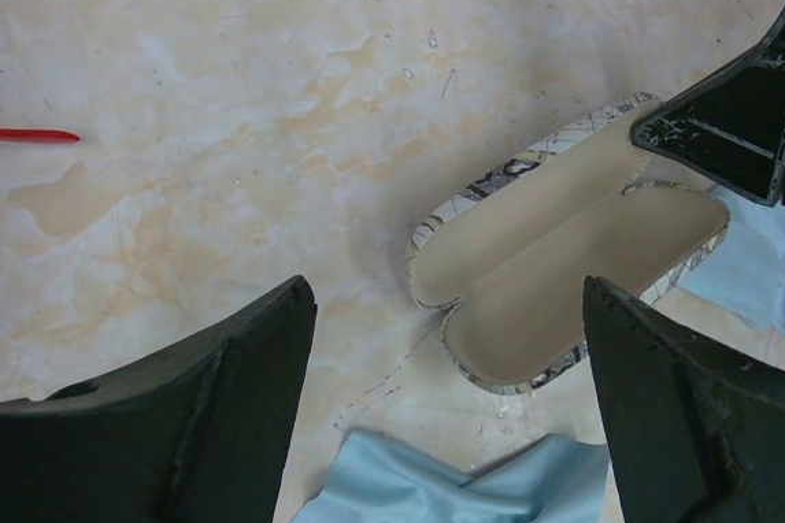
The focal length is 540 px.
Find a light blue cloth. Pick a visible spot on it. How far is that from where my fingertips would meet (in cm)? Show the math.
Where the fingertips would meet: at (448, 291), depth: about 14.9 cm
Light blue cloth: at (388, 499), depth: about 23.2 cm
Ahead = object depth - fingertip depth = 23.2 - 14.9 = 8.3 cm
Right of the fingertips: about -2.6 cm
Down from the fingertips: about 10.2 cm
Total distance = sqrt(ahead^2 + right^2 + down^2) = sqrt(8.3^2 + (-2.6)^2 + 10.2^2) = 13.4 cm
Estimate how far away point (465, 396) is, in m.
0.26
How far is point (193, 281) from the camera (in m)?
0.23
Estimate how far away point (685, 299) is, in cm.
30.4
